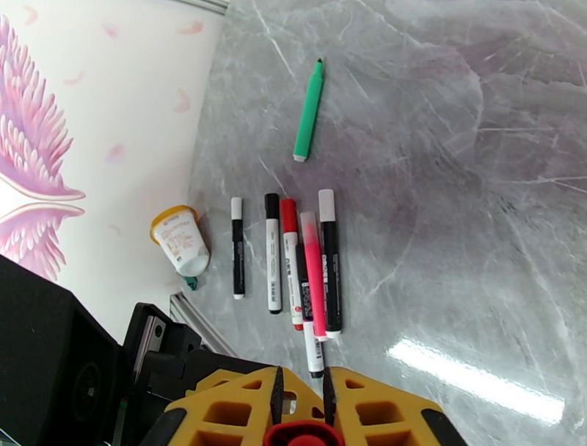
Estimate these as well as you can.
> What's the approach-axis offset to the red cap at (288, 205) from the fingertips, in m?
Something like 0.260 m.
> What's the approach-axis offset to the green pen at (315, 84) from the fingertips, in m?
Something like 0.296 m.
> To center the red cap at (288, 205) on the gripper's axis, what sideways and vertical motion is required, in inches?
Move 0.6 in left and 2.1 in down.
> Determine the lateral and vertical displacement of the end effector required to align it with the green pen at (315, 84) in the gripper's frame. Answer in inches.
It's 0.5 in right and 3.0 in up.
